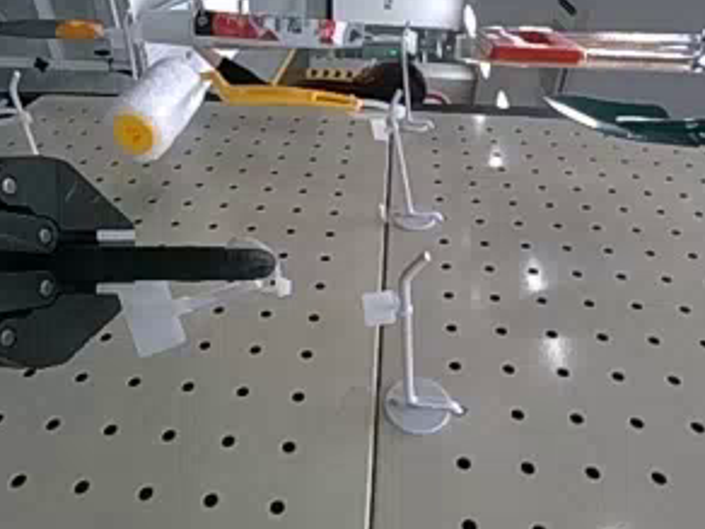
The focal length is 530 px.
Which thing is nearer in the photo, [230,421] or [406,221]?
[230,421]

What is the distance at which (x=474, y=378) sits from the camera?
28.2 cm

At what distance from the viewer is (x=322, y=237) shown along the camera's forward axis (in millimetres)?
380

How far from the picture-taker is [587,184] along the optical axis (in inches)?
17.65

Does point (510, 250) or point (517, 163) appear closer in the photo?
point (510, 250)

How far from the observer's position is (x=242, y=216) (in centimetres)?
40.0

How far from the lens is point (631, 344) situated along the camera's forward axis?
11.94 inches

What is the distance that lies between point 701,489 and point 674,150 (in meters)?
0.378

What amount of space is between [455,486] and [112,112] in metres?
0.283

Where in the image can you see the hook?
(411, 353)

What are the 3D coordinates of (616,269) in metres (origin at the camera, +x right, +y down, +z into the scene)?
(0.180, 0.003, 0.358)

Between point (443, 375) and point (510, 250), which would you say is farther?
point (510, 250)

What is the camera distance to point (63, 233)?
0.423 ft

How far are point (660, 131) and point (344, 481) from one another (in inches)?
11.37

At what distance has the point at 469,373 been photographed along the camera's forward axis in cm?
28.5

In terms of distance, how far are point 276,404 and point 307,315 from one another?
0.066 meters

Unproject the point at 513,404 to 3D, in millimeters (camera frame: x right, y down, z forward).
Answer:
(82, 72, 270)

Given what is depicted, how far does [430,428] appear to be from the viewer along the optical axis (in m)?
0.256
